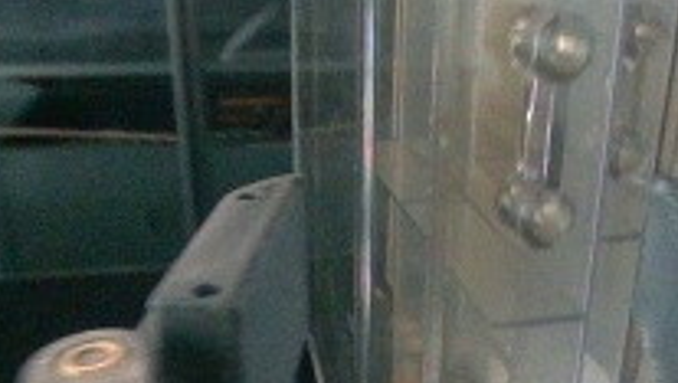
The surface at (623, 165) is at a depth of 0.5 feet.
The estimated distance from the surface at (623, 165) to the surface at (76, 119) is 4.8 feet.
In this image, the surface at (135, 24) is behind the surface at (149, 162) by roughly 1.4 feet.
Along the optical axis, the surface at (76, 119) is offset behind the surface at (627, 158) by 4.4 feet.
Relative to the camera, the surface at (76, 139) sits at a depth of 4.5 feet.
In this image, the depth of the surface at (142, 4) is roughly 5.9 feet.
